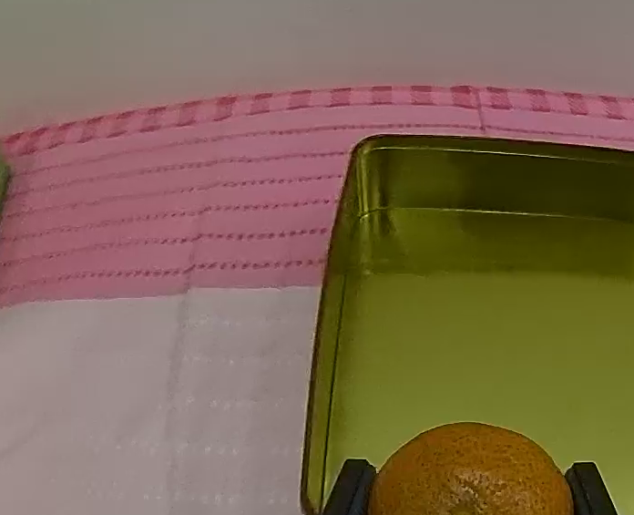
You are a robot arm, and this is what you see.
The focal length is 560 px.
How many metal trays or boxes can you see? Just one.
What's the distance from my viewpoint to the point located at (7,440)? 223 millimetres
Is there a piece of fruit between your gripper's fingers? Yes, a round orange fruit is between them.
Relative to the camera, is the point at (187,387) farther off than the point at (470,96)? Nope
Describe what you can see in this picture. My gripper has an orange fruit between its dark fingers, over a shiny yellow-green metal tray or box on a pink and white cloth.
I'd like the distance from the camera to the point at (133,5). 319 millimetres
Which one is farther, camera-wise: the point at (517,424) or the point at (132,153)? The point at (132,153)
